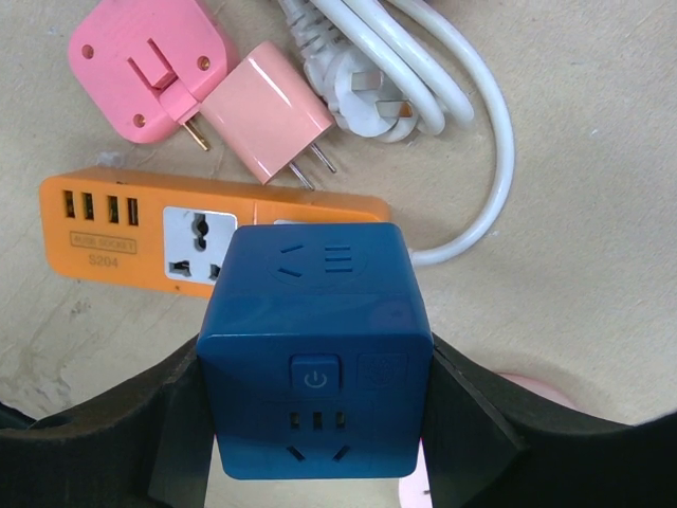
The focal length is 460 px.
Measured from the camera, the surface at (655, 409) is 0.228 metres away.
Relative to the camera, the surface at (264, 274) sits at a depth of 0.131 metres.
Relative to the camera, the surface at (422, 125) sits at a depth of 0.189 metres.
